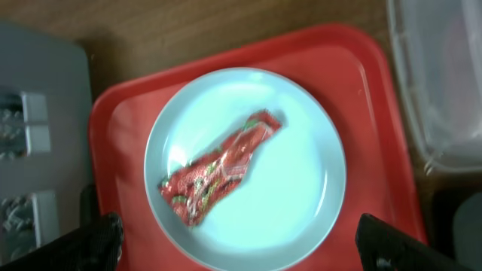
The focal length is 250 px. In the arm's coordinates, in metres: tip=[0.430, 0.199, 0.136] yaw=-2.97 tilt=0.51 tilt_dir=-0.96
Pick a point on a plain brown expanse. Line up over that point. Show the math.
Plain brown expanse: at (141, 36)
Going straight down, the gripper lands at: (272, 177)
Gap right in the image: about -0.148 m
Gap up in the image: about 0.149 m
Image right, in the arm's axes = (cos(yaw), sin(yaw)) = (cos(-2.97), sin(-2.97)) = (-0.985, -0.171)
Image up, in the arm's axes = (-sin(yaw), cos(yaw)) = (0.171, -0.985)
Move = gap right * image right + gap up * image up = -0.148 * (-0.985, -0.171) + 0.149 * (0.171, -0.985) = (0.171, -0.121) m
Goal = tip + move = (0.430, 0.199) + (0.171, -0.121) = (0.601, 0.078) m
Length of the move = sqrt(0.171^2 + (-0.121)^2) = 0.209 m
Already lined up (within 0.02 m)? 0.209 >= 0.02, so no
